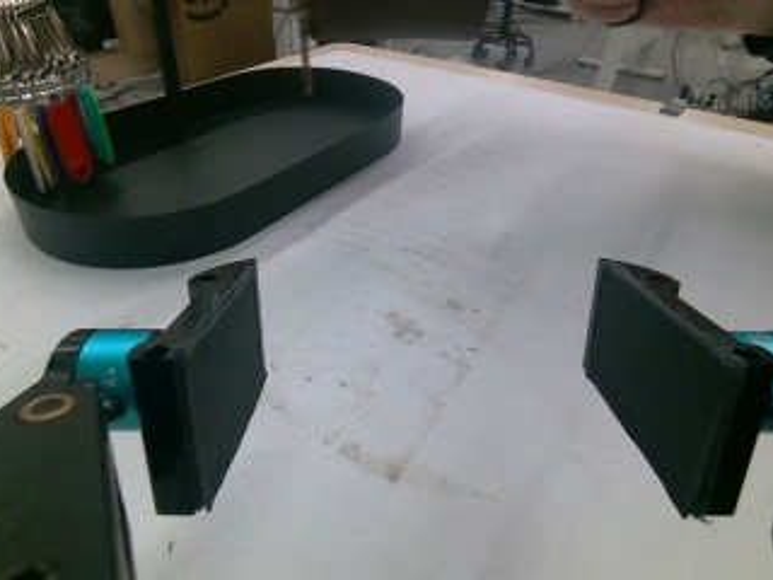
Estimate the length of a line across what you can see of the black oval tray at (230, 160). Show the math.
Physical size ≈ 25.4 cm
Opposite edges: (26, 224), (402, 109)
Size in the image = √((402 − 26)² + (224 − 109)²) = 393 px
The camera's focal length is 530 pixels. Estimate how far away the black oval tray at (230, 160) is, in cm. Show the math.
Depth = focal length × physical size ÷ size in the image = 530 × 25.4 ÷ 393 = 34.3 cm
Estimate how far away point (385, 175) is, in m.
0.37
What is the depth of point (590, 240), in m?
0.31
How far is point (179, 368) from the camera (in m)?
0.07
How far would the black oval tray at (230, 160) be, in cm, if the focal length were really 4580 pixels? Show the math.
Depth = focal length × physical size ÷ size in the image = 4580 × 25.4 ÷ 393 = 296.0 cm
